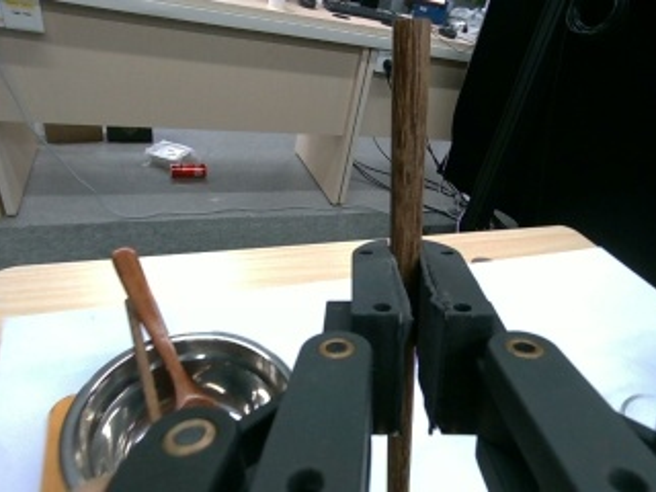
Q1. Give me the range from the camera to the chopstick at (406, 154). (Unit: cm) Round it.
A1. 10

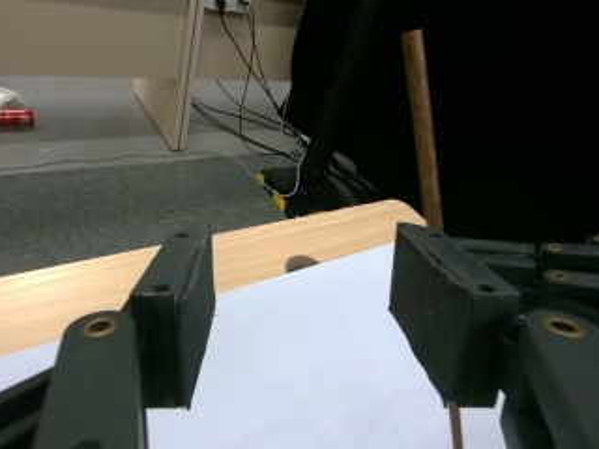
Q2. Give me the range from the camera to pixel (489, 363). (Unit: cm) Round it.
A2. 8

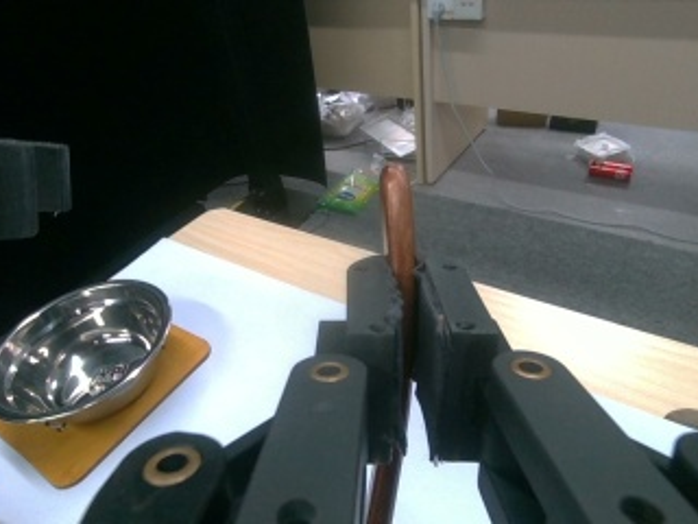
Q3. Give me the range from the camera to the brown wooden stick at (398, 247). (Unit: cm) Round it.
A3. 9

